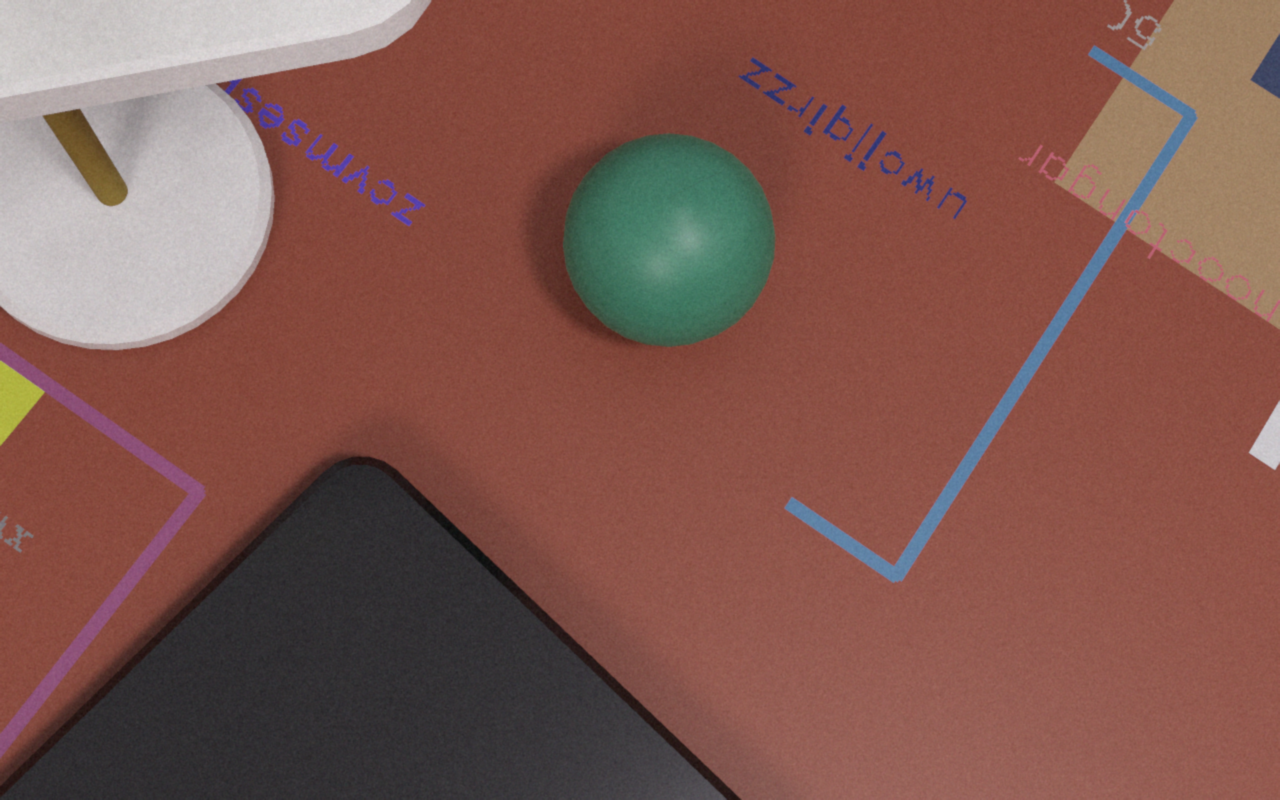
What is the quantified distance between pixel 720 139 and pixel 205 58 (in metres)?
0.164

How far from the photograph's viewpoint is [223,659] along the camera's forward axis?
0.944ft

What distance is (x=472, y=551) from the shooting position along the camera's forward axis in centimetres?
29.6

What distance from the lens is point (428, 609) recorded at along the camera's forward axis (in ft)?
0.960

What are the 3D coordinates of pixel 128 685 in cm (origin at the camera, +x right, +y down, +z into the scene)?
(-9.0, 5.0, 28.5)

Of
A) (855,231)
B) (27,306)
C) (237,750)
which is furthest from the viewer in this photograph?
(855,231)

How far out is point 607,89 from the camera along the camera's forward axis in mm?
334

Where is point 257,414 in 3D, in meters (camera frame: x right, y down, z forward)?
(-0.073, 0.003, 0.311)

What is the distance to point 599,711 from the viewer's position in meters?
0.290

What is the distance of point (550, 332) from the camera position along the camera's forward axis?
32.0 centimetres

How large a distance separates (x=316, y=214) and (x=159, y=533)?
69 mm

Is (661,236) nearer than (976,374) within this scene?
Yes

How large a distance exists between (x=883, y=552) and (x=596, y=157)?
0.321 feet

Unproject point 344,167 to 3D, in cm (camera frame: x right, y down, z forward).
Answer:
(-5.9, -4.7, 32.5)

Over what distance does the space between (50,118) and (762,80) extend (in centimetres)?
14.1

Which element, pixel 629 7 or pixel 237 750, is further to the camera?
pixel 629 7

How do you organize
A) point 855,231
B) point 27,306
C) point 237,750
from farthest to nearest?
point 855,231 > point 27,306 > point 237,750

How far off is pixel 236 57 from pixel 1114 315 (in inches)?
8.05

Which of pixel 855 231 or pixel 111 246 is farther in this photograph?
pixel 855 231

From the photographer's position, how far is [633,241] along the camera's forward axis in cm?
28.6

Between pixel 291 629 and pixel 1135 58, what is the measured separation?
209 millimetres

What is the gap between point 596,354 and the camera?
0.319m

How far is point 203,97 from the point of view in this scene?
0.318 meters
